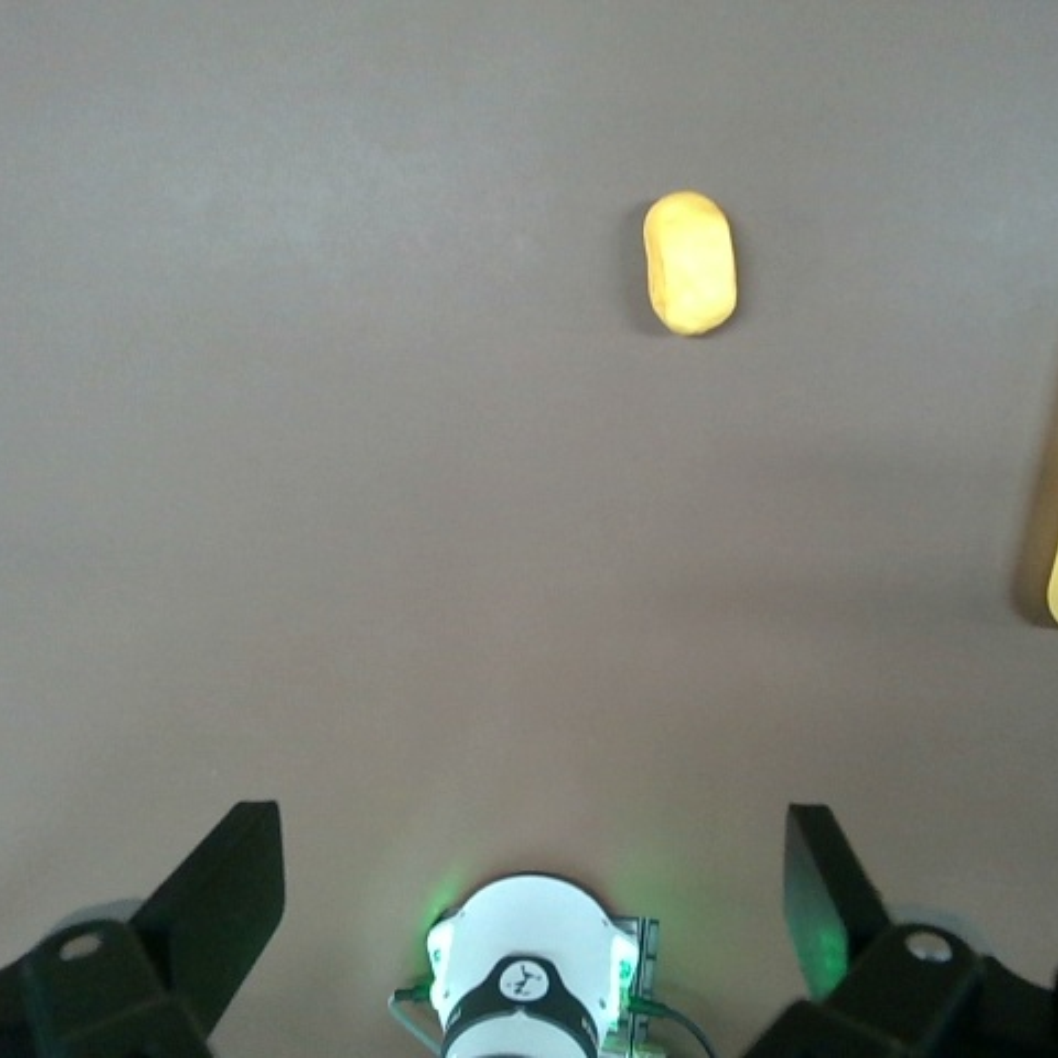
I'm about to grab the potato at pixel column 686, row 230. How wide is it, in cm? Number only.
5.5
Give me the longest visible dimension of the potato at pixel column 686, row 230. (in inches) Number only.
3.6
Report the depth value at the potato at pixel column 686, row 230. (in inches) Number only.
21.8
